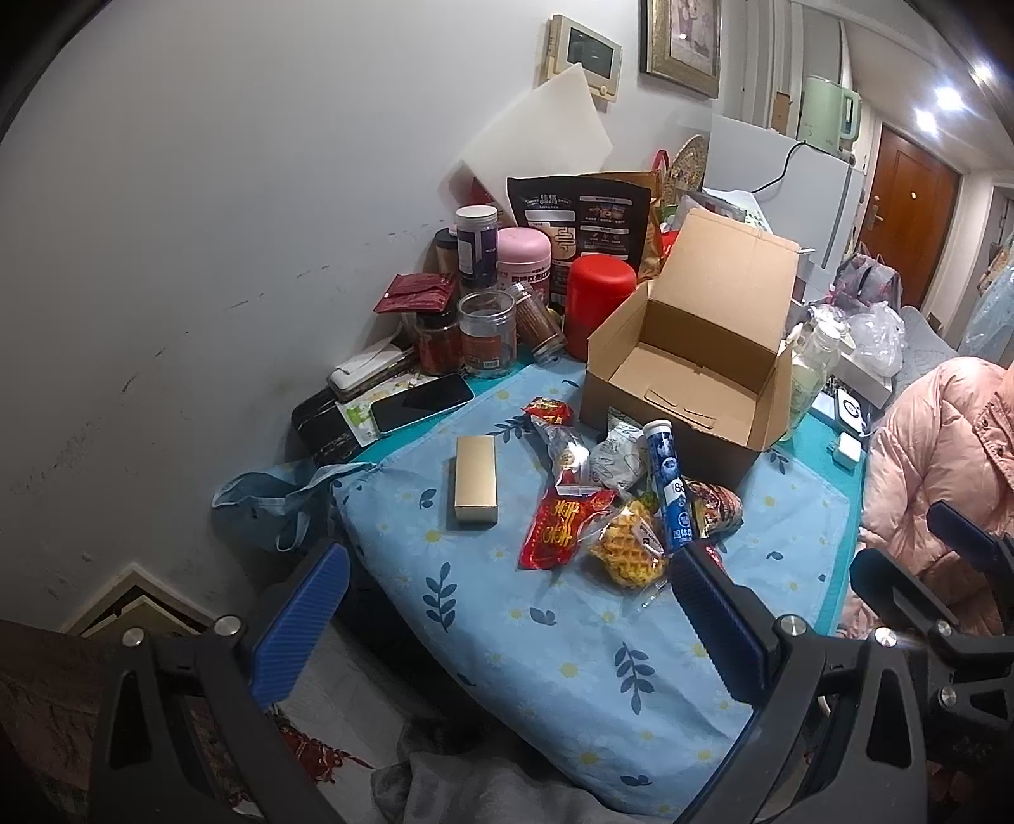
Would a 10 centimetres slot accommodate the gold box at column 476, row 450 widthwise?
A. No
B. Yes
B.
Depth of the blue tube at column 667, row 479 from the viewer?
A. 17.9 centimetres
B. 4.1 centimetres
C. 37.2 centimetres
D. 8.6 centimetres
C.
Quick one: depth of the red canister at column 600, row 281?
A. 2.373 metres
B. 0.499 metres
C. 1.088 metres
B.
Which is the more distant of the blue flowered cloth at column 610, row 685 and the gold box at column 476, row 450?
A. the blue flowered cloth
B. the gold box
B.
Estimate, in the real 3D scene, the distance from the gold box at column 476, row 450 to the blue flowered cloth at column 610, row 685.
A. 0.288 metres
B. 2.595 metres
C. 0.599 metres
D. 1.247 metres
A.
